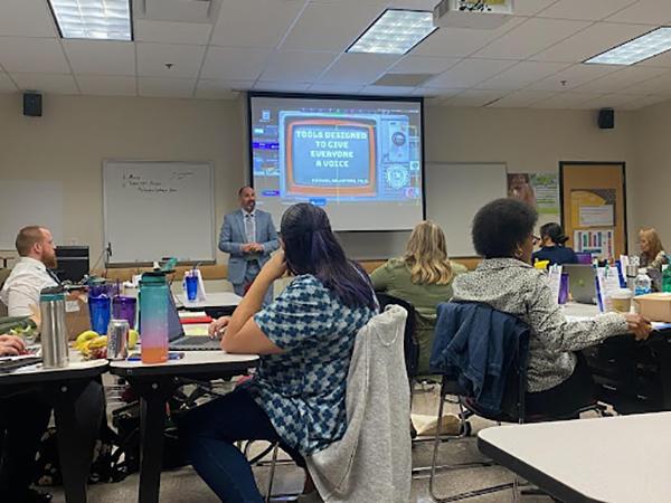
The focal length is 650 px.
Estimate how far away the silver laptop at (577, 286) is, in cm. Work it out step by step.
Edges: (579, 263), (579, 303)
Physical size ≈ 19.6 cm
Size in the image = 303 - 263 = 40 px
Distance = focal length · physical size / size in the image = 650 · 19.6 / 40 = 318.5 cm
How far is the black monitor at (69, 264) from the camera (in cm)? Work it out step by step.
Edges: (72, 245), (72, 283)
Physical size ≈ 30.5 cm
Size in the image = 283 - 245 = 38 px
Distance = focal length · physical size / size in the image = 650 · 30.5 / 38 = 521.7 cm
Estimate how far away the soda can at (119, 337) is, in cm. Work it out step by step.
Edges: (118, 319), (117, 360)
Physical size ≈ 12.3 cm
Size in the image = √((118 - 117)² + (360 - 319)²) = 41 px
Distance = focal length · physical size / size in the image = 650 · 12.3 / 41 = 195.0 cm
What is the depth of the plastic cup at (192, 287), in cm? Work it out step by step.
Edges: (191, 272), (191, 301)
Physical size ≈ 17.1 cm
Size in the image = 301 - 272 = 29 px
Distance = focal length · physical size / size in the image = 650 · 17.1 / 29 = 383.3 cm
